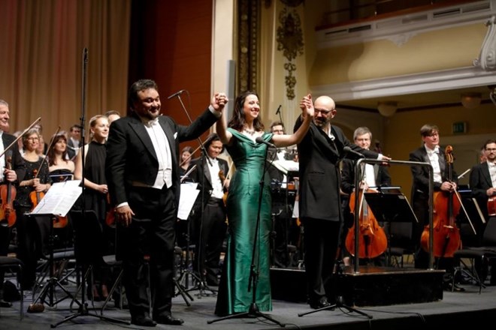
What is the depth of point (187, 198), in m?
5.930
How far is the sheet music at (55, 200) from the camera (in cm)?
510.2
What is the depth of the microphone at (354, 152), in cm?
505.9
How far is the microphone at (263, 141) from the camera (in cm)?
457.4
